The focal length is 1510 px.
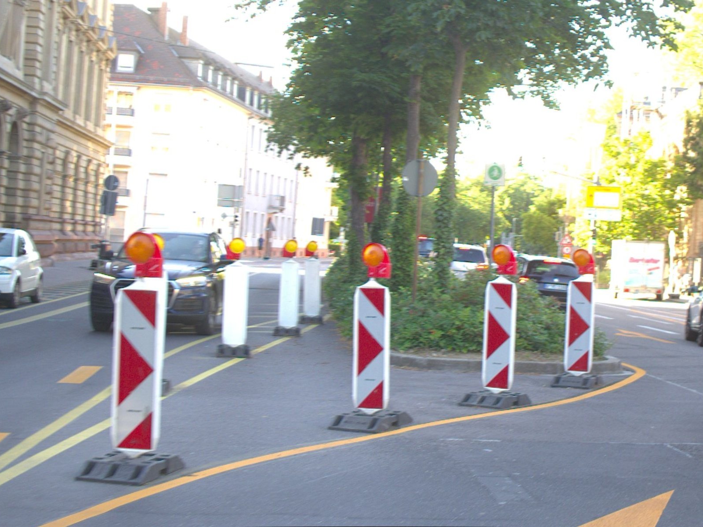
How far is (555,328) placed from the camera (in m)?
20.5

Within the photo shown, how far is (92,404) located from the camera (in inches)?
519

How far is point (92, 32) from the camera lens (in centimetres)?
6331

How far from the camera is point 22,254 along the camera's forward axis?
1145 inches

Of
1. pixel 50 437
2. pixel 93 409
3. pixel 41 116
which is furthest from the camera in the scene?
pixel 41 116

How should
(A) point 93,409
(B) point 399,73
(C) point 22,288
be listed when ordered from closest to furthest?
1. (A) point 93,409
2. (C) point 22,288
3. (B) point 399,73

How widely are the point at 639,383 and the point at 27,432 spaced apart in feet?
26.5

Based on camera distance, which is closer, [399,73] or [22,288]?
[22,288]

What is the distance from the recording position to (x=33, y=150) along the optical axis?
159 ft

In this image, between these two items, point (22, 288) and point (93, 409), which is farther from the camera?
point (22, 288)

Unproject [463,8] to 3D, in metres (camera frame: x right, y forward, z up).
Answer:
(1.37, 18.46, 3.12)

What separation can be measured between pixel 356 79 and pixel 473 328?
13179 mm

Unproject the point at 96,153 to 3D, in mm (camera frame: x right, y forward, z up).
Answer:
(-11443, 67795, 4920)

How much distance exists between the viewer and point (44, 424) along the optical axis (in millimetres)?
11689

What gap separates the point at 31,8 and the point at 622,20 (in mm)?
28370

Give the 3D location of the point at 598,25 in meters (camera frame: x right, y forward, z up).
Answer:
(3.57, 21.75, 3.42)

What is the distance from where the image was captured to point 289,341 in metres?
22.1

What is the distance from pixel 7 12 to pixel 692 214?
4098cm

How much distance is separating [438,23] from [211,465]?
13.7m

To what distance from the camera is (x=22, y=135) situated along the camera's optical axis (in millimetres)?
46022

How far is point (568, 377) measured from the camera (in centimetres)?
1660

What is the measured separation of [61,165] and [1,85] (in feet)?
32.4

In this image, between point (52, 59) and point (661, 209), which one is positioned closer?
point (52, 59)
